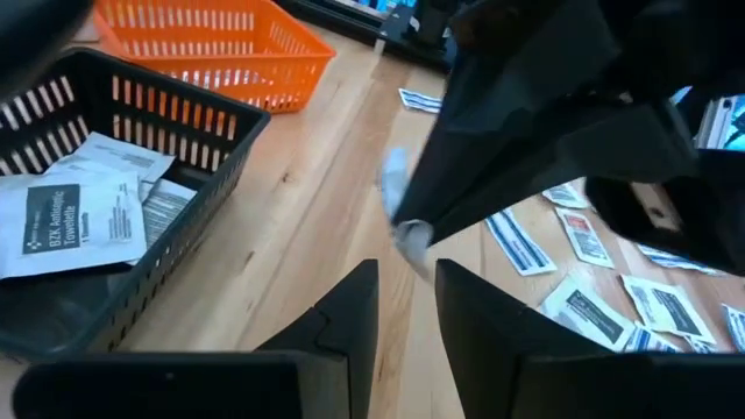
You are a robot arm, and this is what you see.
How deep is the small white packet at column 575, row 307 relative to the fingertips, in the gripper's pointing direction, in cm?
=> 11.9 cm.
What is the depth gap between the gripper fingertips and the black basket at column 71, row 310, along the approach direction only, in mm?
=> 38 mm.
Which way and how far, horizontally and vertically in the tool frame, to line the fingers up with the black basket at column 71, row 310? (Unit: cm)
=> 13.9 cm left and 3.7 cm down.
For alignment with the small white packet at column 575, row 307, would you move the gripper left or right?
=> Right.
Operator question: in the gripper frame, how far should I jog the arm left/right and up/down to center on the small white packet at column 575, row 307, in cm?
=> 12.4 cm right and 9.0 cm down.
